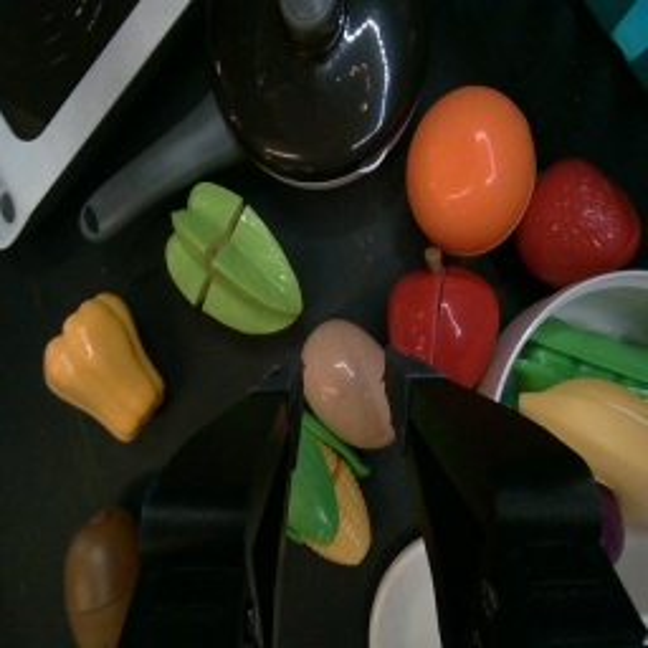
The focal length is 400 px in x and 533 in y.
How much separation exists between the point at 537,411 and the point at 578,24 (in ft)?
0.55

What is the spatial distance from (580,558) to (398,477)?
0.17 metres

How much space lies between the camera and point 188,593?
6.9 cm

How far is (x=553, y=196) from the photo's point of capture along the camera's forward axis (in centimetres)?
18.9

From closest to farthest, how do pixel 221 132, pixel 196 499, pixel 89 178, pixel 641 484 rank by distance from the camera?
pixel 196 499 < pixel 641 484 < pixel 221 132 < pixel 89 178

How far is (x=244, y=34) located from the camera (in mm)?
203

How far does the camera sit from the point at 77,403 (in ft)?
0.74

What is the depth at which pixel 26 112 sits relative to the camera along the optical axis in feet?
0.77

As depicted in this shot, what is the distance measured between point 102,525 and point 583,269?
275mm

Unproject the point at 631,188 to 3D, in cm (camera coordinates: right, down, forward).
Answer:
(17.0, -5.6, 21.7)

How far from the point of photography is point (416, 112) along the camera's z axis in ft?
0.77

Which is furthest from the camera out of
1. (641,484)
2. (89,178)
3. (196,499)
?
(89,178)

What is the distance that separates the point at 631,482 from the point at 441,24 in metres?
0.21

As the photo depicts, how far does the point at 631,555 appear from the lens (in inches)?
7.63

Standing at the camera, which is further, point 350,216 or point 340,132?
point 350,216

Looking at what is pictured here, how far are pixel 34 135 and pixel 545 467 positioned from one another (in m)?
0.29

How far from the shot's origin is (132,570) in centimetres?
22.5

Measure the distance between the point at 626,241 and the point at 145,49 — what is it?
0.840 feet

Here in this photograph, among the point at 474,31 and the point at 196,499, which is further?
the point at 474,31

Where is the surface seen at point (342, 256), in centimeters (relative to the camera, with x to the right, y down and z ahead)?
(1.2, -3.0, 23.8)

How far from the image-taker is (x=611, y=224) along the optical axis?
0.589ft

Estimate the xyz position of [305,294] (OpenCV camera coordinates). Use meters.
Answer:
(-0.011, -0.014, 0.241)

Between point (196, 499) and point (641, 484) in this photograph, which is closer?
point (196, 499)
